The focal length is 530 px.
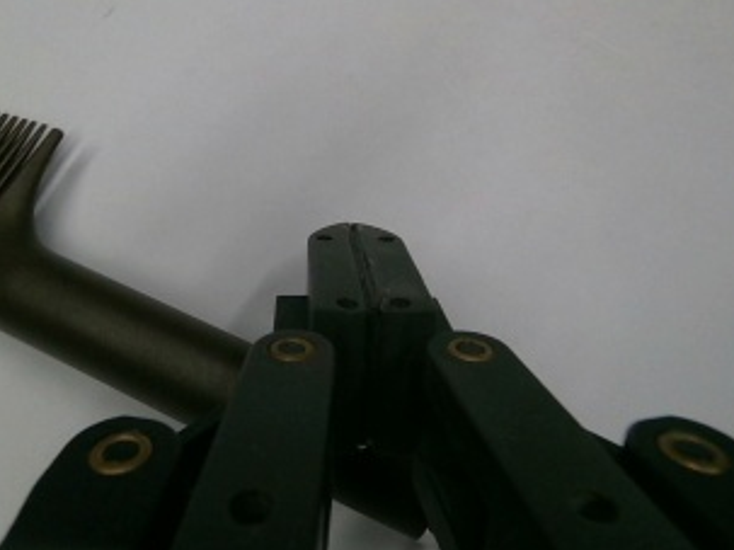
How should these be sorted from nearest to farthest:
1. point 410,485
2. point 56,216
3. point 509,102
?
point 410,485
point 56,216
point 509,102

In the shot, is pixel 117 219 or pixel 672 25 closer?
pixel 117 219

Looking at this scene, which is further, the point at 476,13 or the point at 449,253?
the point at 476,13

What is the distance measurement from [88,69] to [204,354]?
89 millimetres

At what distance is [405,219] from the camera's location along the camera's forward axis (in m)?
0.12

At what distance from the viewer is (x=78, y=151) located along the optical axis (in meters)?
0.12

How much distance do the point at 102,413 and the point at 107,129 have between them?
0.223 feet

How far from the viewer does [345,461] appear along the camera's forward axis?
86 millimetres

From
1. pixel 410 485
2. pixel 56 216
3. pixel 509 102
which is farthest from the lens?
pixel 509 102

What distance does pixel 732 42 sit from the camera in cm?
14.8

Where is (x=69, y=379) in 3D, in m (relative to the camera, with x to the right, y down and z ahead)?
(-0.063, 0.022, 0.106)

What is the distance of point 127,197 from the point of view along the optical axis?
0.12m

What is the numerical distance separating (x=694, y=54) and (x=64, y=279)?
165mm

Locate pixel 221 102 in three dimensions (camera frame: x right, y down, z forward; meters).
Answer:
(-0.037, -0.043, 0.128)

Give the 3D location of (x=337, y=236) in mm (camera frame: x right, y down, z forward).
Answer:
(-6, -8, 108)

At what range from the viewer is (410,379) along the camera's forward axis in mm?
80

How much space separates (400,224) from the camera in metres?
0.12

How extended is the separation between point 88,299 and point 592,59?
136 millimetres

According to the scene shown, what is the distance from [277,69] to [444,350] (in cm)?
9.2

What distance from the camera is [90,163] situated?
12.0 cm

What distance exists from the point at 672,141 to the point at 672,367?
56mm

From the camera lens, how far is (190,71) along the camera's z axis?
0.426 feet

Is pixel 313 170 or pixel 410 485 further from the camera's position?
pixel 313 170
